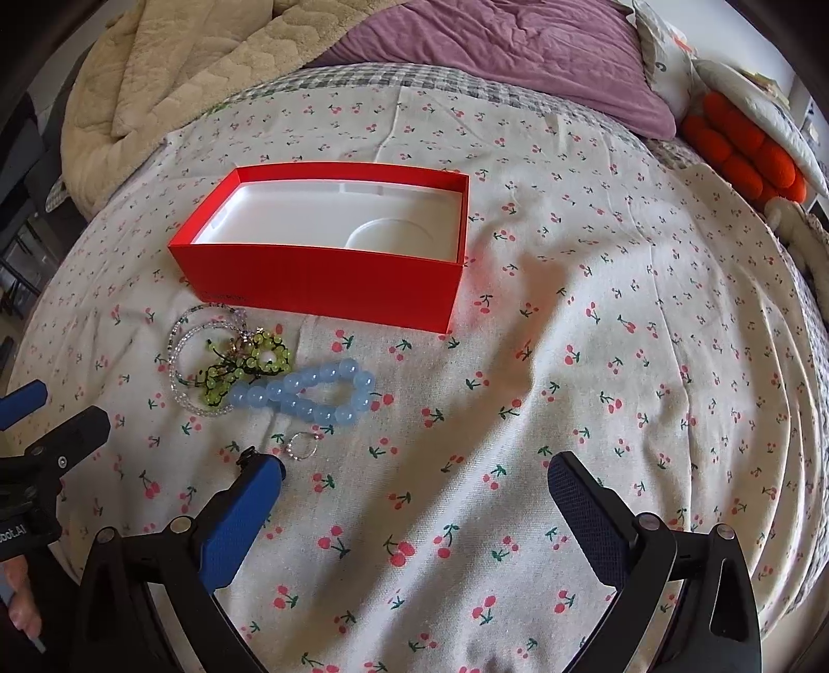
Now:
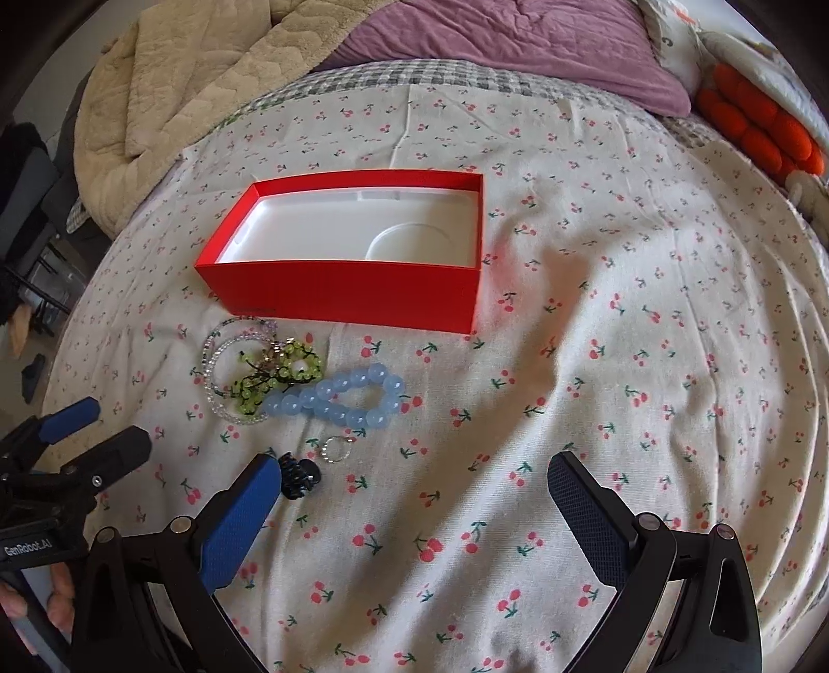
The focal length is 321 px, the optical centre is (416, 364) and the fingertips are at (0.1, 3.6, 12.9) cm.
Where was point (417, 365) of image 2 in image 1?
[390, 363]
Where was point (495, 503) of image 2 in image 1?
[469, 506]
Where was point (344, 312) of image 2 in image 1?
[319, 303]
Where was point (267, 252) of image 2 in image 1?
[244, 236]
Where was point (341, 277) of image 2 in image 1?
[319, 265]
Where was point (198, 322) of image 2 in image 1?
[166, 307]
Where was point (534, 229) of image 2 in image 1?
[513, 235]
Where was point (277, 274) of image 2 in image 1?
[253, 258]
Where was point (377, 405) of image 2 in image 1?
[347, 401]
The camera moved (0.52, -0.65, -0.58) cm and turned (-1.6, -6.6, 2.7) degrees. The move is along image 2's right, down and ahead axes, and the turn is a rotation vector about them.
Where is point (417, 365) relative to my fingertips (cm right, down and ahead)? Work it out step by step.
Match in image 1: (390, 363)
Lens distortion: small
With the camera's turn undone = (390, 363) rotated by (1.6, 6.6, -2.7) degrees = (427, 354)
Shift in y = 354 − 365 = -11 px
Pixels from centre = 354 − 364 = -10 px
Depth = (focal length × move down − pixels from centre × move ahead) ÷ shift = (321 × (-0.65) − (-10) × (-0.58)) ÷ (-11) = (-208.65 − 5.8) ÷ (-11) = -214.45 ÷ (-11) = 19.5 cm
Right of the camera = (x − centre x) × depth ÷ focal length = (417 − 416) × 19.5 ÷ 321 = 0.1 cm
Down from the camera = (y − centre y) × depth ÷ focal length = (365 − 364) × 19.5 ÷ 321 = 0.1 cm
From the fingertips = (right, down, depth) − fingertips = (0.1, 0.1, 19.5) − (0.1, 3.6, 12.9) = (0.0, -3.5, 6.6) cm
If I closed now, would that point be between the fingertips? no
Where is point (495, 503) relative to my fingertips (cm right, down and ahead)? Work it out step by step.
Match in image 1: (469, 506)
Lens distortion: too large to triangulate
Depth ≈ 14.7 cm
Right of the camera ≈ 4.0 cm
Down from the camera ≈ 7.0 cm
From the fingertips = (right, down, depth) − fingertips = (4.0, 7.0, 14.7) − (0.1, 3.6, 12.9) = (3.9, 3.4, 1.8) cm
If I closed now, would that point be between the fingertips? no
